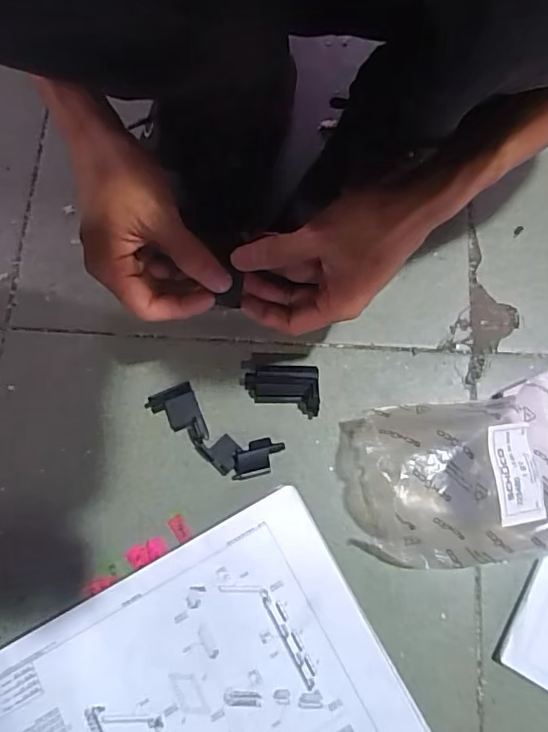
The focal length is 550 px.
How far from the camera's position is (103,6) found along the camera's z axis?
222 millimetres

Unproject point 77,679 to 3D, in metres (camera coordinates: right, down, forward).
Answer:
(-0.134, 0.214, 0.386)

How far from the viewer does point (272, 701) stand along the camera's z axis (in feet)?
1.257

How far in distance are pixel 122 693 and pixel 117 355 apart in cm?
25.2

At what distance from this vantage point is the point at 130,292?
0.362 m

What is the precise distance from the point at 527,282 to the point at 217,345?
0.273 m

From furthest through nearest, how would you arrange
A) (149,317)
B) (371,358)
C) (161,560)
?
(371,358) → (161,560) → (149,317)

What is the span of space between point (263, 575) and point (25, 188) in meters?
0.401

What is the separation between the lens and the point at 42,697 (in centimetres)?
38.1

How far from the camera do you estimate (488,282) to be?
46.9 centimetres

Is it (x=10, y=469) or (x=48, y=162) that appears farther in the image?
(x=48, y=162)

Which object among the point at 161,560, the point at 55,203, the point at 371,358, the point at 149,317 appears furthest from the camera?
the point at 55,203

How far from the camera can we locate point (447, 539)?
1.244ft

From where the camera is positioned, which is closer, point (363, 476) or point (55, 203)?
point (363, 476)

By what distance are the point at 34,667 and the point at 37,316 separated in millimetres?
271

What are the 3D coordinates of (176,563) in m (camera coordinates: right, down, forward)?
(-0.071, 0.145, 0.411)

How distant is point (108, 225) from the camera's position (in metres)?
0.350

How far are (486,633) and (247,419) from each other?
0.239m

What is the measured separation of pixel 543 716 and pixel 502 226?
383 mm

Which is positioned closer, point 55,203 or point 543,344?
point 543,344

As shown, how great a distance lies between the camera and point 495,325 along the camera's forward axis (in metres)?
0.459

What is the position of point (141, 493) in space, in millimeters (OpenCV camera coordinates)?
(-105, 101, 444)

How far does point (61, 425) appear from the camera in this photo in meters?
0.464
